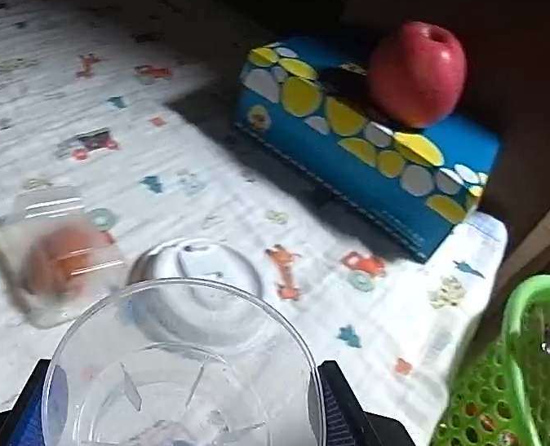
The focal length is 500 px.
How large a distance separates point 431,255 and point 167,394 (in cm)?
34.5

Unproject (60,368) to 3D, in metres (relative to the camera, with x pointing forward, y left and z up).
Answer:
(0.101, 0.047, -0.032)

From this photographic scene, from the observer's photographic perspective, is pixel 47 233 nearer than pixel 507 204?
Yes

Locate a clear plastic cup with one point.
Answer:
(183, 417)

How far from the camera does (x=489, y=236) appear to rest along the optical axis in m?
0.484

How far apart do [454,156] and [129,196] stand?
0.259 m

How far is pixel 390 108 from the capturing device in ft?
1.267

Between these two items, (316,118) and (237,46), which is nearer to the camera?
(316,118)

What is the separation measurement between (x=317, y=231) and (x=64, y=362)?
31.1cm

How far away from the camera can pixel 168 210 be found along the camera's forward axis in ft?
1.172

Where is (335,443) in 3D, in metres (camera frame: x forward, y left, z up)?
(0.099, -0.014, -0.046)

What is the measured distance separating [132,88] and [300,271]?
0.241 meters

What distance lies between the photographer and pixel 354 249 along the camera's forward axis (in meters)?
0.399

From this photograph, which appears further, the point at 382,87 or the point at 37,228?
the point at 382,87

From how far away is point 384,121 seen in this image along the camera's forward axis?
1.289ft

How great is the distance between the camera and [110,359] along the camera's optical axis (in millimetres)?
108

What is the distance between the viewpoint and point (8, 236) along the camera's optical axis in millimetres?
285

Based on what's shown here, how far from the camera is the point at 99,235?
0.301m
